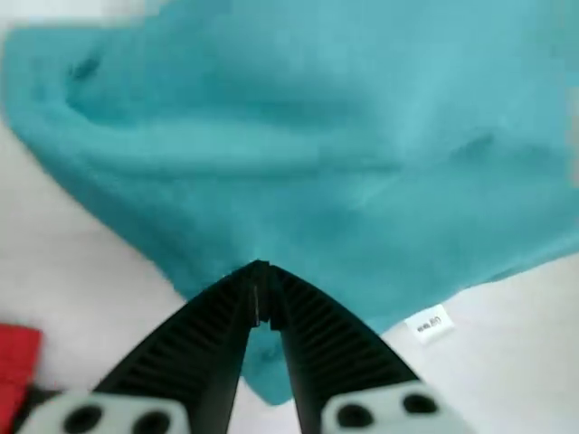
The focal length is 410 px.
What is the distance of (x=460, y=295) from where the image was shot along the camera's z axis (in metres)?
0.161

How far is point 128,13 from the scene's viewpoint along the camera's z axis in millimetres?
118

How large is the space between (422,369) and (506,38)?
5.20 inches

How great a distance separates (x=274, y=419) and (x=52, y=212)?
13.1cm

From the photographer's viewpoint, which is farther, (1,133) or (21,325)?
(21,325)

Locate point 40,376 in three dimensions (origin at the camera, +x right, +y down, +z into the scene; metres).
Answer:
(-0.107, 0.069, 0.176)

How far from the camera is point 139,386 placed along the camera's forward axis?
0.080m

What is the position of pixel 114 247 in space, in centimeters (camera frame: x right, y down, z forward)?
(-6.4, 1.1, 14.9)

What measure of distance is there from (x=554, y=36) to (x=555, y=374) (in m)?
0.143

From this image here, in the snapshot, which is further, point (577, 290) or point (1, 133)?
point (577, 290)

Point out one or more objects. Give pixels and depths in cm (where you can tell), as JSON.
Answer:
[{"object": "small white label", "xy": [430, 323], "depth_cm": 16.7}, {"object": "white tabletop", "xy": [71, 263], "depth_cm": 15.2}, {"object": "crumpled teal fabric shirt", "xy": [308, 136]}]

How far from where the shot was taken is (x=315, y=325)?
0.097 meters

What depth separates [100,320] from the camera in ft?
0.537

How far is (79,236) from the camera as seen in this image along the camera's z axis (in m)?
0.147

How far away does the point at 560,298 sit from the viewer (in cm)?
16.3

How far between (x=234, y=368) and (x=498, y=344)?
12.5 cm

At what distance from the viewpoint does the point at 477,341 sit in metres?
0.172

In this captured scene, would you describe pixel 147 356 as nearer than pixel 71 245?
Yes
